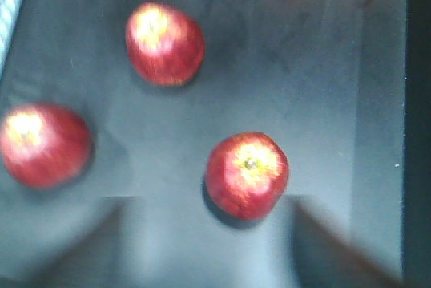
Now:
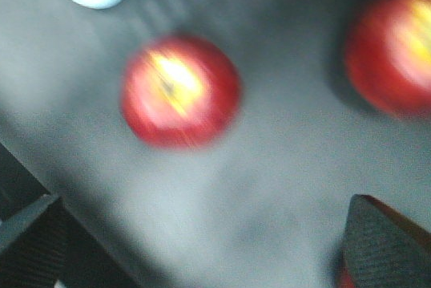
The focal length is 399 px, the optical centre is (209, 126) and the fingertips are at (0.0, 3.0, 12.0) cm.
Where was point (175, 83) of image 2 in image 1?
[27, 129]
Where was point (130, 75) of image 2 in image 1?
[0, 141]
